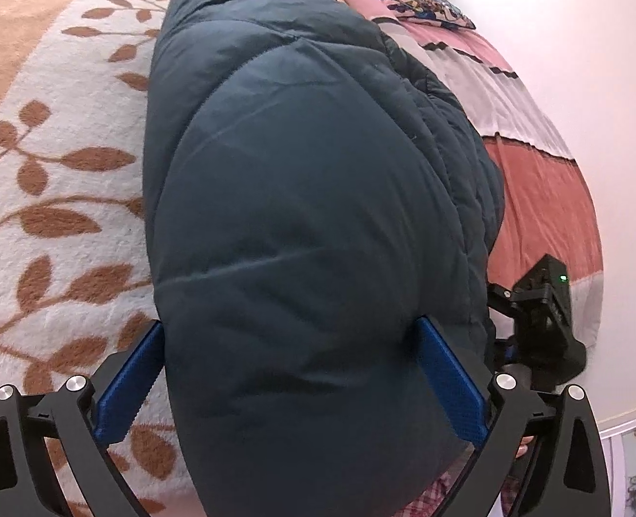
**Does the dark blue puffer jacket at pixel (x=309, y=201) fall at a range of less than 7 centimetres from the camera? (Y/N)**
N

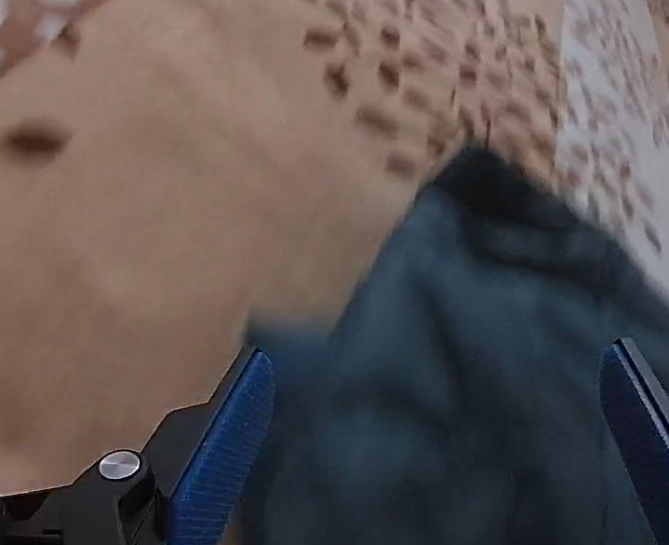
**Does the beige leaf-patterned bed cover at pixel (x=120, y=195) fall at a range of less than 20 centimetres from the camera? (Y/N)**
N

